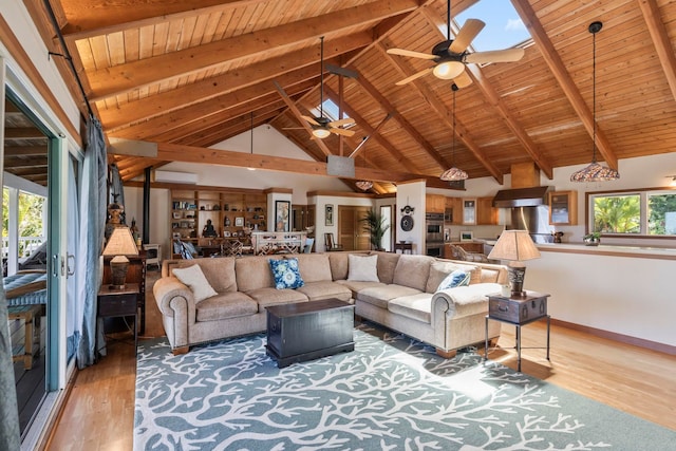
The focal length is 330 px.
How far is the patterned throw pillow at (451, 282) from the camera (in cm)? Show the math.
Edges: (439, 284), (470, 278)
Actual span ≈ 36.5 cm
Span in the image = sqrt((470 - 439)^2 + (284 - 278)^2) = 32 px
Distance = focal length * actual span / span in the image = 330 * 36.5 / 32 = 376.4 cm
